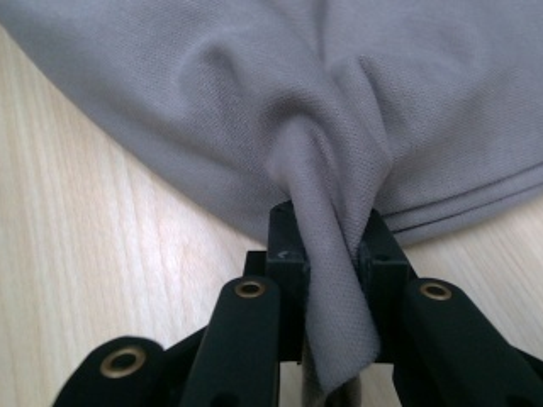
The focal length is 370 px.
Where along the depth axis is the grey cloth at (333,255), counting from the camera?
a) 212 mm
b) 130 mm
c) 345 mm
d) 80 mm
d)
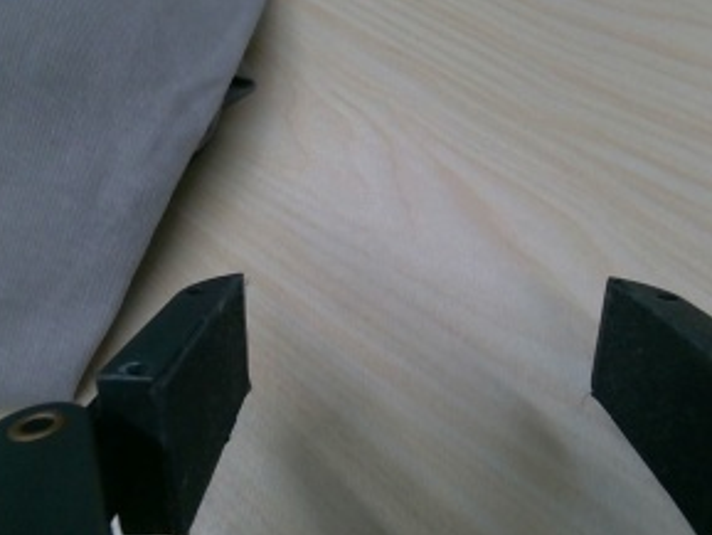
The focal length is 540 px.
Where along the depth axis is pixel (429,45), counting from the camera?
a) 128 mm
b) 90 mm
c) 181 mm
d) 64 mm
c)
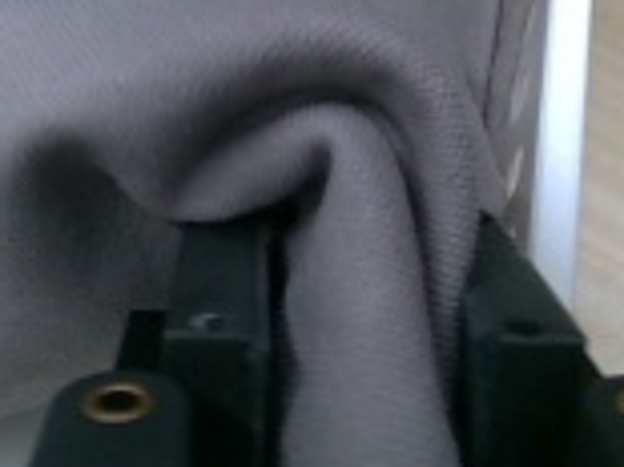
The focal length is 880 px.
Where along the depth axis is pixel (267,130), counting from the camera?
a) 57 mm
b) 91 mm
b)
